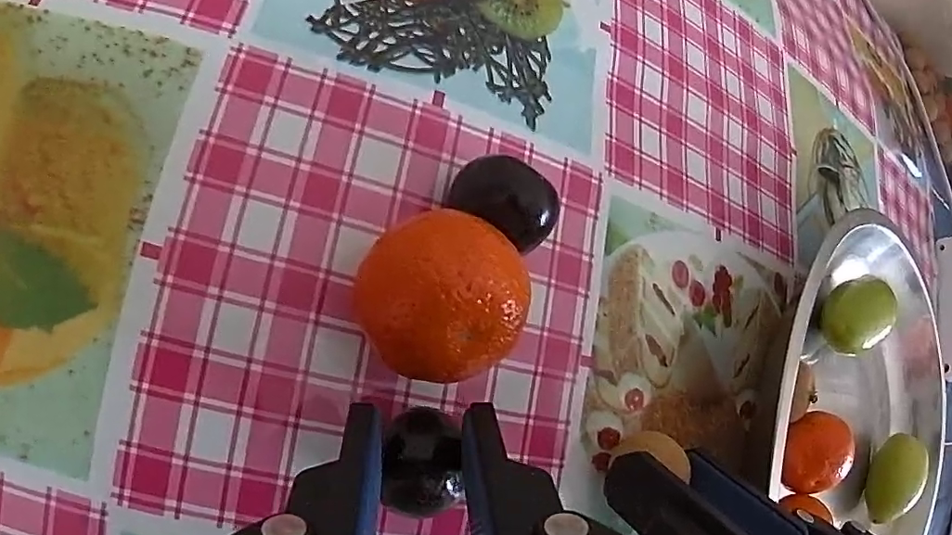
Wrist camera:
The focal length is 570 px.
Q: How far from the camera would you say the orange at <441, 285> is? Measure in centimeters. Digits only.
A: 11.9
Q: How wide does the orange at <441, 285> measure? Measure in centimeters. Digits only.
A: 3.8
Q: Depth comparison between the dark plum at <497, 188> and the metal plate: which is farther?
A: metal plate
